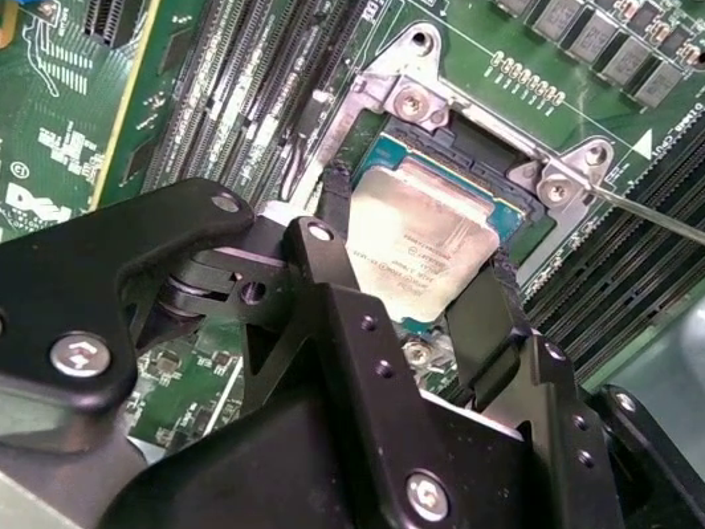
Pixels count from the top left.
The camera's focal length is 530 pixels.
Who's farther from the camera here, the spot at (253,223) or the spot at (338,158)? Answer in a sentence.
The spot at (338,158) lies farther out.
Say the depth of the spot at (5,25). Answer in a sentence.
I'd estimate 0.125 meters.
Determine whether the spot at (642,82) or the spot at (278,414) is closer to the camera. Tell me briefly.
Should be the spot at (278,414).
What's the range from the camera to the spot at (309,354)? Tell me briefly.
Estimated at 0.089 meters.
Depth estimate for the spot at (249,97), please. Answer in a sentence.
That's 0.137 meters.
Let me check the distance from the spot at (309,354) to the spot at (253,223). Tell me briefly.
About 0.037 meters, straight-line.
distance the spot at (5,25) and the spot at (642,82)
Tell me briefly.
Straight line: 0.151 meters.
Quick check: how far is the spot at (278,414) from the spot at (249,97)? Tell me briefly.
About 0.093 meters apart.
